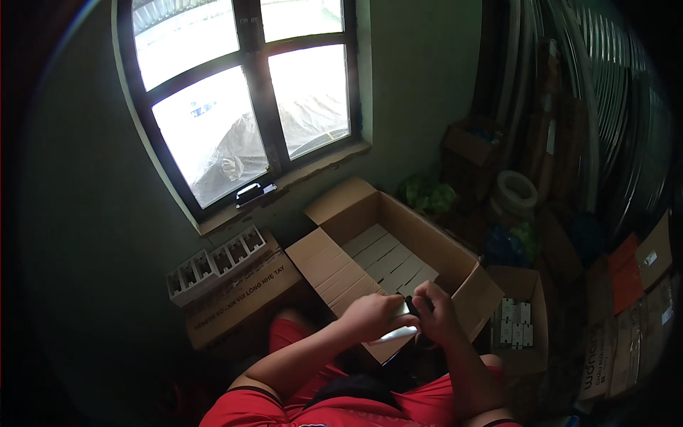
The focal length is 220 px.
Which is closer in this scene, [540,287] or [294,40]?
[294,40]

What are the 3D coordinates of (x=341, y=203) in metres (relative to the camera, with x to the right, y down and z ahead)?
(-0.046, -0.062, 0.847)

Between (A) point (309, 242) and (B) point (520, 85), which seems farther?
(B) point (520, 85)

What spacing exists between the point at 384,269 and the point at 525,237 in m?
0.854

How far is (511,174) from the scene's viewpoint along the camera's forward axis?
1.352 meters

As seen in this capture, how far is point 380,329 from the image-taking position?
34.6cm

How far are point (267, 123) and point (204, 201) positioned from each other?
37.1 cm

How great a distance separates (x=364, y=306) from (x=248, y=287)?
1.527ft

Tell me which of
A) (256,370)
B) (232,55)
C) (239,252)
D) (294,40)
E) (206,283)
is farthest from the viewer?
(239,252)

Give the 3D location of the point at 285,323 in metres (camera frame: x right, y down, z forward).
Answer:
(-0.208, 0.323, 0.600)

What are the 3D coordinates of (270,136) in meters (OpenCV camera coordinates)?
(-0.301, -0.301, 0.716)

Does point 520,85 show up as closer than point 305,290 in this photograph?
No

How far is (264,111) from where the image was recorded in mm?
639

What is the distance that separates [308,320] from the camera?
636 mm

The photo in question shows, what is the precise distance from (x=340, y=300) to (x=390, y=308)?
9.77 inches

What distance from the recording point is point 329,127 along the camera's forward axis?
2.835 meters

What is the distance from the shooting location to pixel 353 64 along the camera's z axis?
0.720 metres

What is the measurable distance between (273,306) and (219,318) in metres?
0.197

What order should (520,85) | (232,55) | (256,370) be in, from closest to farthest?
(256,370) < (232,55) < (520,85)

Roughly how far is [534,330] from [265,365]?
3.361 ft

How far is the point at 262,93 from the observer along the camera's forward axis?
0.587 meters

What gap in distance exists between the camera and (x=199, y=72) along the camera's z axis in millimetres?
414

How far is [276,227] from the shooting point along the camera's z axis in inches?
32.21
